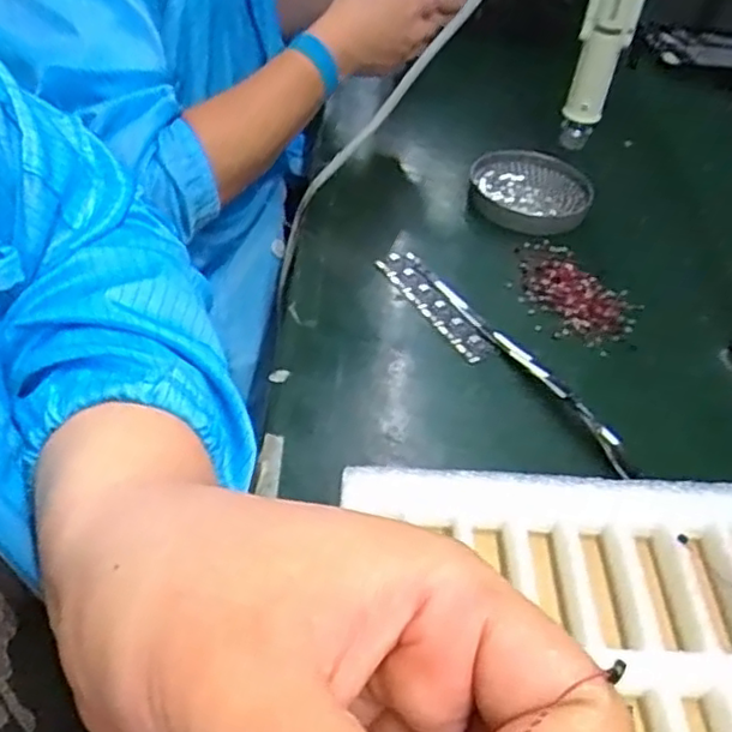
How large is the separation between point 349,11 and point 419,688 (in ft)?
2.436

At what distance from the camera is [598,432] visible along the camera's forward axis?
0.506 m

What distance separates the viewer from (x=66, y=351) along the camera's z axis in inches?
10.24

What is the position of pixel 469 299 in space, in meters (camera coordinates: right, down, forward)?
(0.084, -0.054, 0.609)

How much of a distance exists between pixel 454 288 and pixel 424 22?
29.5 centimetres

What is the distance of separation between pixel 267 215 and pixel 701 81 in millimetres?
760

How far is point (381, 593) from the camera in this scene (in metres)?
0.149

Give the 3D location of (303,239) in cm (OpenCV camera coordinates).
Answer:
(-5.4, -10.9, 64.7)

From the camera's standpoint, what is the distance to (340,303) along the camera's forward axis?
60.2 cm

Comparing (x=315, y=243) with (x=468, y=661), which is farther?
(x=315, y=243)

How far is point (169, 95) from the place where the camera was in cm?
59.6

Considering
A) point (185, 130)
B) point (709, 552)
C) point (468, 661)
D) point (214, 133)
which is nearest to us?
point (468, 661)

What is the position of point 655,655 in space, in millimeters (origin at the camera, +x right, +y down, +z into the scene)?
(119, 119, 308)

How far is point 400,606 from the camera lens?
0.149 metres

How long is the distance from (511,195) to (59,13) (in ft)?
1.378

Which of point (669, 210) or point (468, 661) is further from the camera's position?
point (669, 210)

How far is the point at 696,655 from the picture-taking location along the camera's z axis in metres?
0.311

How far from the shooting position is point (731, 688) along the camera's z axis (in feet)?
0.993

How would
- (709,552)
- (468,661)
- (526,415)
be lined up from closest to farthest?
1. (468,661)
2. (709,552)
3. (526,415)

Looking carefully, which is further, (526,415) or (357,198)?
(357,198)

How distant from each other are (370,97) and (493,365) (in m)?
0.424

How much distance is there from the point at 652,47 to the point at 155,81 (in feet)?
3.015

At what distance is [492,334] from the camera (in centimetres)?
57.9
